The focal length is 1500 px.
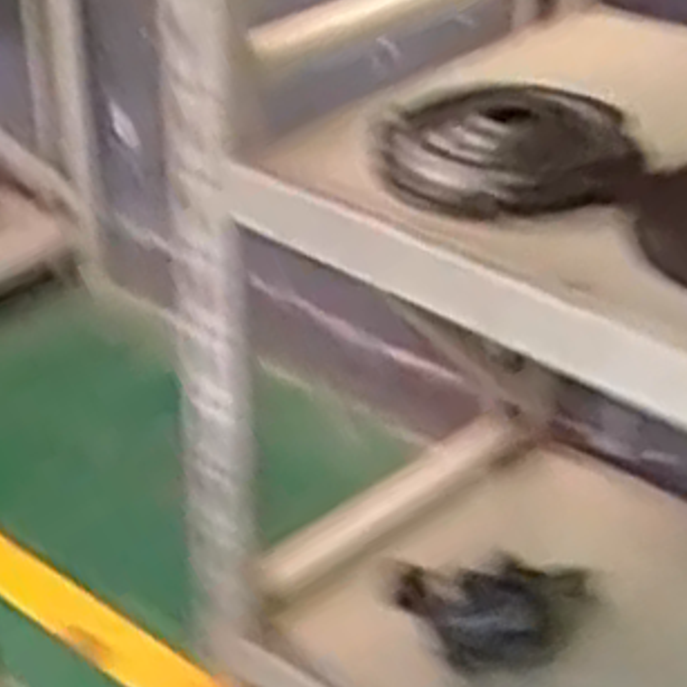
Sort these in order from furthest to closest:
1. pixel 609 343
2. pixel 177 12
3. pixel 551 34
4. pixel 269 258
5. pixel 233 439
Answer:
pixel 269 258 > pixel 551 34 > pixel 233 439 > pixel 177 12 > pixel 609 343

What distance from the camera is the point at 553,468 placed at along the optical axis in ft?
7.273

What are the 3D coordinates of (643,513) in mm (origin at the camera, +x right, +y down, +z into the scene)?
(425, 242, 2133)

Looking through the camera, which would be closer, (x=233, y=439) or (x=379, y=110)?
(x=379, y=110)

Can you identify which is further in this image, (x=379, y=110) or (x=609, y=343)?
(x=379, y=110)

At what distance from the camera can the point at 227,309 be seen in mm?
1593

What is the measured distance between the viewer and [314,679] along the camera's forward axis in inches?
71.29

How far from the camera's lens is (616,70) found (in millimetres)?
1798

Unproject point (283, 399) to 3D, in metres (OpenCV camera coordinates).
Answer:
(-0.098, 0.091, 2.430)

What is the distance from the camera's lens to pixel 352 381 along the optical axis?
242.2cm

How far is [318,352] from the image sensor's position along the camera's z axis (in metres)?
2.427

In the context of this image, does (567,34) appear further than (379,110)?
Yes

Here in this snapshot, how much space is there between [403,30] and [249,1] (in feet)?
2.209

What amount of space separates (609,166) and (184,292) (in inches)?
18.95

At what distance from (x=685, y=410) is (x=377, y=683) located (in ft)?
2.329

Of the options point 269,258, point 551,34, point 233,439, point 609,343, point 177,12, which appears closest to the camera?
point 609,343

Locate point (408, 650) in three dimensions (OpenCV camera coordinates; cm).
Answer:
(7.9, 37.2, 180.1)

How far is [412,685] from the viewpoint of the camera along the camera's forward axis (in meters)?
1.776

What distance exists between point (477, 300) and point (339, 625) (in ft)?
2.191

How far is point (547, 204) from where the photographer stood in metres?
1.376

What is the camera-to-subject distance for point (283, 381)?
242.5cm

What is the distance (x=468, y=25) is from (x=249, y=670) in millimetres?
859

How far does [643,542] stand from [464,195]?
0.876 meters
